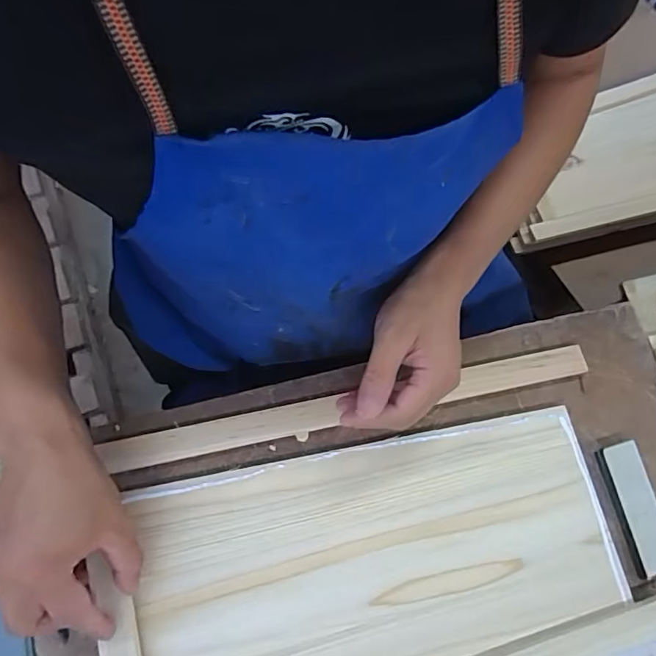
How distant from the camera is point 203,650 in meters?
0.380

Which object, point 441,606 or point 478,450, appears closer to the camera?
point 441,606

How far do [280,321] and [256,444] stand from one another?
4.55 inches

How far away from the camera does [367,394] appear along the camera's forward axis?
34.8 centimetres

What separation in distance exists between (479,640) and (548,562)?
8.6cm

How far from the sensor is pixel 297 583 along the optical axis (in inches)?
15.62

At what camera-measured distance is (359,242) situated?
32.2 centimetres

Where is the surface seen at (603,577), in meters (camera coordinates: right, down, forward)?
(0.235, 0.213, 0.383)

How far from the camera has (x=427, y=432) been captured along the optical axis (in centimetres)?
43.4

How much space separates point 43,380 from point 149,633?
0.712ft

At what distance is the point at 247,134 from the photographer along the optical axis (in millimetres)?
251

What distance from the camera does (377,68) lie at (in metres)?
0.281

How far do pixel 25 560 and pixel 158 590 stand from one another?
113mm

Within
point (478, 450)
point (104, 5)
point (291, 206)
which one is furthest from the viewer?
point (478, 450)

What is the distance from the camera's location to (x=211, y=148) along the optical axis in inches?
9.91

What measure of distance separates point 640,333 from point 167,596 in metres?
0.494

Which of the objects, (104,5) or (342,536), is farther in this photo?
(342,536)

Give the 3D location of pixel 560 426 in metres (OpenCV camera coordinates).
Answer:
(0.213, 0.091, 0.428)

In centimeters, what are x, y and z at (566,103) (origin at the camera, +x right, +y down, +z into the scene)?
(19.3, -17.7, 39.8)

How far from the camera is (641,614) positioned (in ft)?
1.206

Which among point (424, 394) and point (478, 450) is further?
point (478, 450)

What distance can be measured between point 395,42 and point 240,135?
0.331 feet

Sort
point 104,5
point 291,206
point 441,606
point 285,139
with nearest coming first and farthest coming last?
point 104,5
point 285,139
point 291,206
point 441,606
